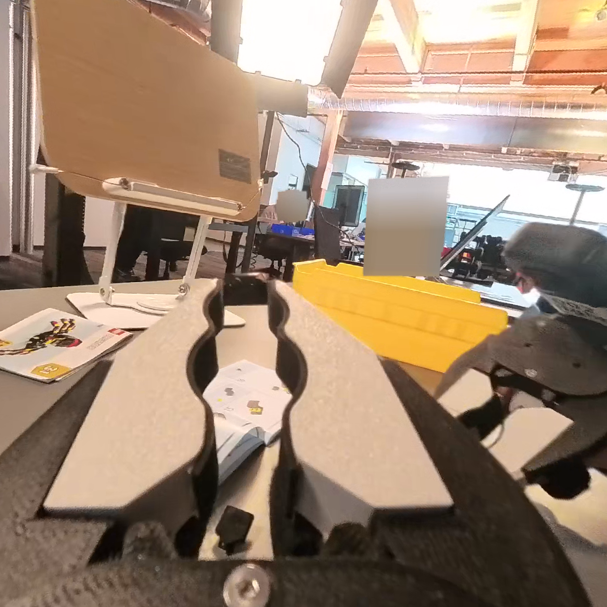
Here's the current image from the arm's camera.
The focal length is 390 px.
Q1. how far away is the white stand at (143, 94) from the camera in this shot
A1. 47.7 centimetres

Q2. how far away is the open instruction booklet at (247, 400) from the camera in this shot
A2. 34.0 centimetres

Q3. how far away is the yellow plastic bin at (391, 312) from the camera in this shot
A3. 55.8 centimetres

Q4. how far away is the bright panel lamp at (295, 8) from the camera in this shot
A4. 85.5 centimetres

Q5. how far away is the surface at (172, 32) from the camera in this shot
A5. 51.7 centimetres

